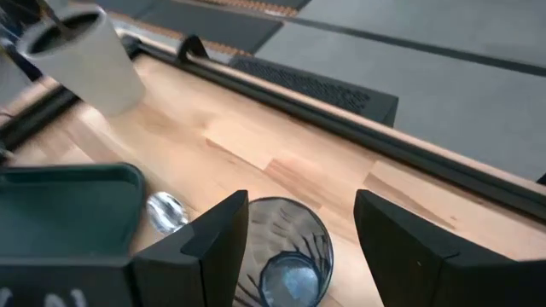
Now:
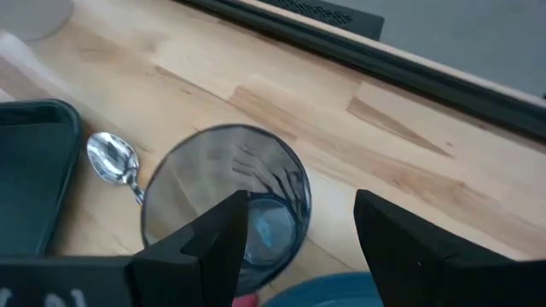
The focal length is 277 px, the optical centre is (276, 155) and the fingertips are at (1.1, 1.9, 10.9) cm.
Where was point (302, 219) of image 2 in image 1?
[324, 276]
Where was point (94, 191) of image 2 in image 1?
[150, 240]
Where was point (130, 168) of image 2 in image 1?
[181, 223]
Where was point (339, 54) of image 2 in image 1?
[357, 137]
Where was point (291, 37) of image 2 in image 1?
[317, 122]
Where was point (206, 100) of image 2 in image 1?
[246, 169]
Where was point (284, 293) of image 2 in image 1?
out of view
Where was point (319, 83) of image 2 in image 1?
[340, 160]
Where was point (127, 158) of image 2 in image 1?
[180, 216]
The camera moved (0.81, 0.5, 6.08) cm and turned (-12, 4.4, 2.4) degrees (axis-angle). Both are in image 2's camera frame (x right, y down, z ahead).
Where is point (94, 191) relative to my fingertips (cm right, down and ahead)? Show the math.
Match in image 1: (150, 240)
Lens distortion: small
With the camera's turn undone = (150, 240) rotated by (12, -4.4, -2.4) degrees = (132, 187)
Parallax in x = 132 - 94 = 38 px
Pixels from centre = 132 - 276 = -144 px
Depth = (focal length * move right - pixels from centre * move ahead) / parallax = (277 * 0.81 - (-144) * 6.08) / 38 = (224.37 - (-875.52)) / 38 = 1099.89 / 38 = 28.9 cm
Right of the camera ≈ -19.2 cm
Down from the camera ≈ 3.8 cm
Offset = (right, down, depth) - fingertips = (-19.2, 3.8, 28.9) - (1.1, 1.9, 10.9) = (-20.3, 1.9, 18.0) cm
Would the fingertips close on that exact spot? no
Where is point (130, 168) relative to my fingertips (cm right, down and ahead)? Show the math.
Match in image 1: (181, 223)
Lens distortion: small
With the camera's turn undone = (181, 223) rotated by (12, -4.4, -2.4) degrees = (162, 169)
Parallax in x = 162 - 130 = 32 px
Pixels from centre = 162 - 276 = -114 px
Depth = (focal length * move right - pixels from centre * move ahead) / parallax = (277 * 0.81 - (-114) * 6.08) / 32 = (224.37 - (-693.12)) / 32 = 917.49 / 32 = 28.7 cm
Right of the camera ≈ -15.3 cm
Down from the camera ≈ 1.4 cm
Offset = (right, down, depth) - fingertips = (-15.3, 1.4, 28.7) - (1.1, 1.9, 10.9) = (-16.4, -0.5, 17.8) cm
Would the fingertips close on that exact spot? no
